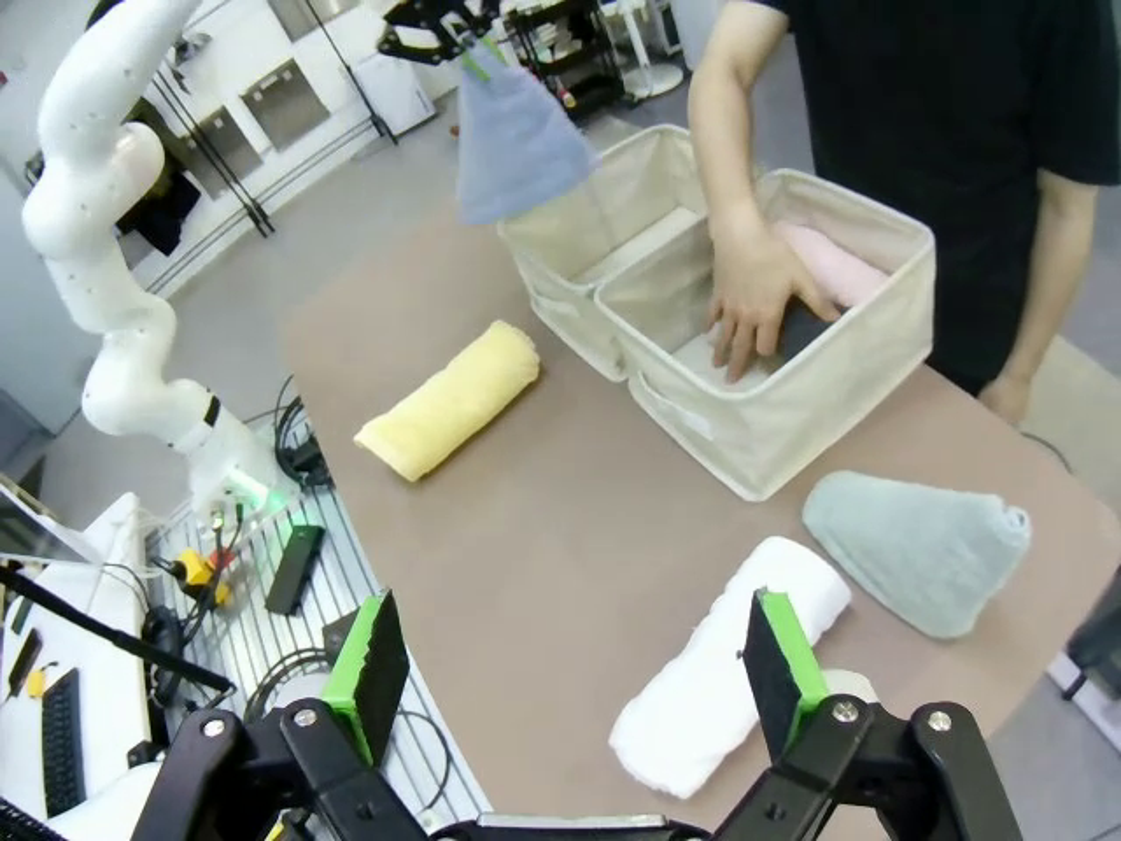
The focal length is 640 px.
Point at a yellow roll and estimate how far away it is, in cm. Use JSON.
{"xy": [426, 428], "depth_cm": 70.0}
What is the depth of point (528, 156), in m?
0.571
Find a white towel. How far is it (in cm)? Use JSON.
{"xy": [694, 713], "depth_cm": 41.6}
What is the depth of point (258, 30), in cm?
313.8
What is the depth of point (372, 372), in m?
0.904
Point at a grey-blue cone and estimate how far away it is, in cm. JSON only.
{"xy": [932, 551], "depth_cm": 36.0}
